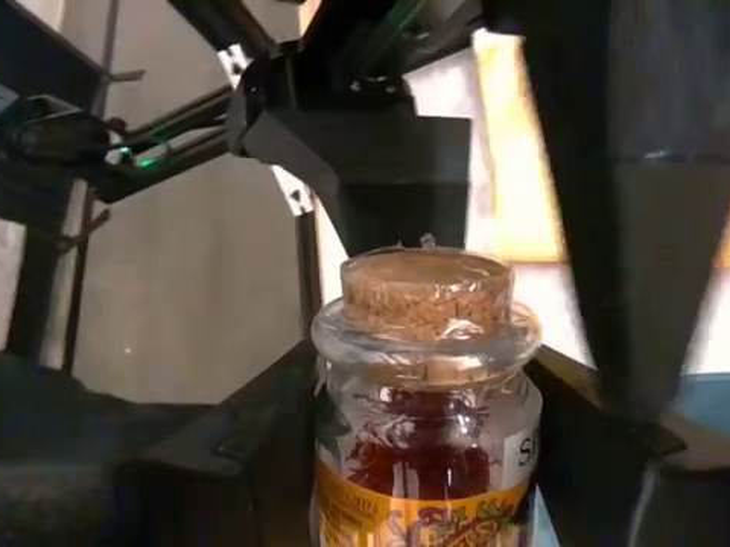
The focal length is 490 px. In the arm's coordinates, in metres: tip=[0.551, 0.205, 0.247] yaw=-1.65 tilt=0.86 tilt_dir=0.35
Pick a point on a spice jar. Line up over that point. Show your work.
Spice jar: at (426, 339)
Where the gripper would land: (423, 357)
Offset right in the image ≈ 0.012 m
Offset up in the image ≈ -0.005 m, after correcting for the viewing angle (in raw pixels, the point is above the landing spot)
Image right, in the arm's axes = (cos(yaw), sin(yaw)) = (cos(-1.65), sin(-1.65)) = (-0.079, -0.997)
Image up, in the arm's axes = (-sin(yaw), cos(yaw)) = (0.997, -0.079)
Move = offset right · image right + offset up · image up = 0.012 · (-0.079, -0.997) + (-0.005) · (0.997, -0.079) = (-0.006, -0.012) m
Target = tip + move = (0.551, 0.205) + (-0.006, -0.012) = (0.545, 0.193) m
Length of the move = √((-0.006)² + (-0.012)²) = 0.013 m
Lined up before moving (within 0.02 m)? 0.013 < 0.02, so yes
